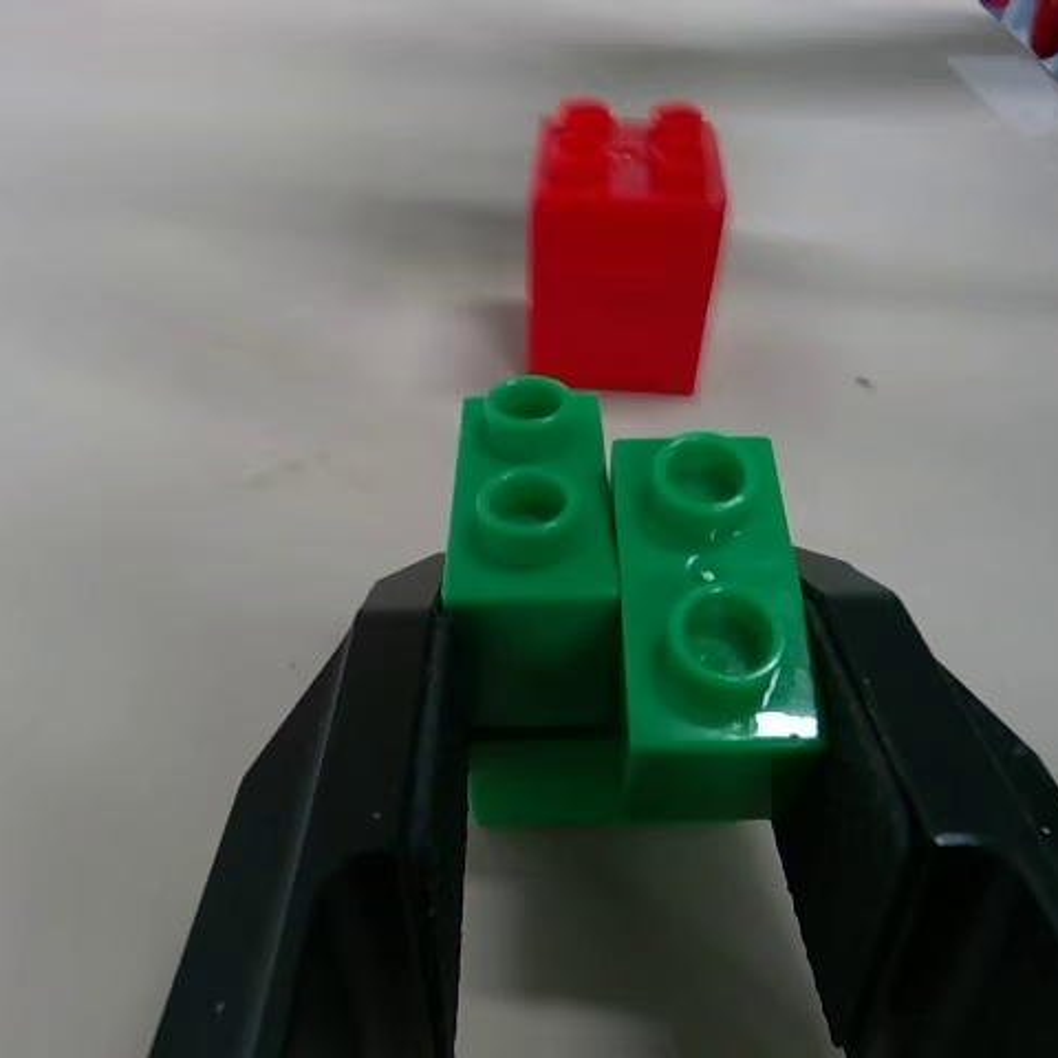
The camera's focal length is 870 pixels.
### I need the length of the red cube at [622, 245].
Roughly 1.9 inches.

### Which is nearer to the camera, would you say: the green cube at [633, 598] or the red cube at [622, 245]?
The green cube is closest.

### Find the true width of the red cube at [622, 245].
I'd put it at 1.2 inches.

